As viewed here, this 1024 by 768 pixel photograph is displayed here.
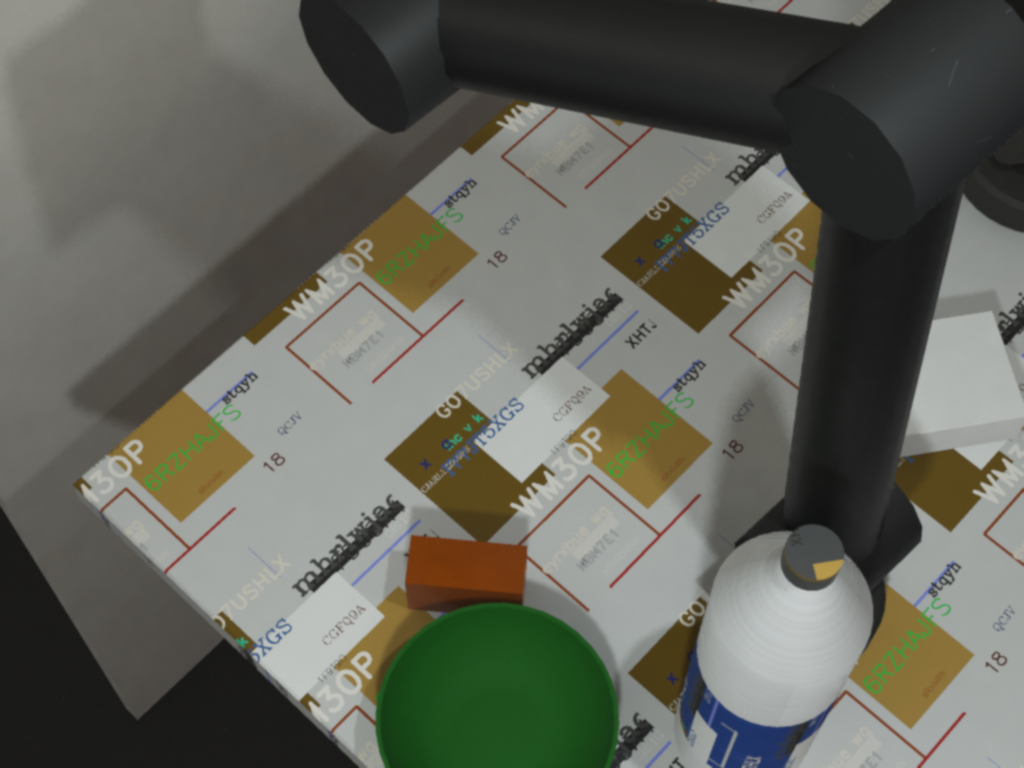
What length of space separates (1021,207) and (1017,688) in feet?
1.188

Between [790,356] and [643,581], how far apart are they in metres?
0.208

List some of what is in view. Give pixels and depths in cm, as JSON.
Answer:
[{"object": "box", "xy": [964, 388], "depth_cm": 125.6}]

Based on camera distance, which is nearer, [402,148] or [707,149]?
[707,149]

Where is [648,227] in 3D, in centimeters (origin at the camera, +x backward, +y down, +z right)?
(-136.0, -11.8, 10.3)

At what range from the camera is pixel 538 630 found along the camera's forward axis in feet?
3.868

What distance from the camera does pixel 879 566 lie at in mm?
1093

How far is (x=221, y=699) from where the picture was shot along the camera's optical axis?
84.41 inches

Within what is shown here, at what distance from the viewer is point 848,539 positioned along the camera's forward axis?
1051 mm

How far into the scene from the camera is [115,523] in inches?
49.10

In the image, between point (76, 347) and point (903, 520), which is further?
point (76, 347)

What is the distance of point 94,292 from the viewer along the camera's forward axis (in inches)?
57.24

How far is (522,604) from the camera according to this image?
1191mm

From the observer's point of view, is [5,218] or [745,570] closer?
[745,570]

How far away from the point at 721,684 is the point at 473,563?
9.08 inches

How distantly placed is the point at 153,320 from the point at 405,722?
537 mm

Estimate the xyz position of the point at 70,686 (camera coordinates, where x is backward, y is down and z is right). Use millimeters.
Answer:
(-2150, 362, -528)

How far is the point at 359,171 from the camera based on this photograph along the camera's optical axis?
1.673 m
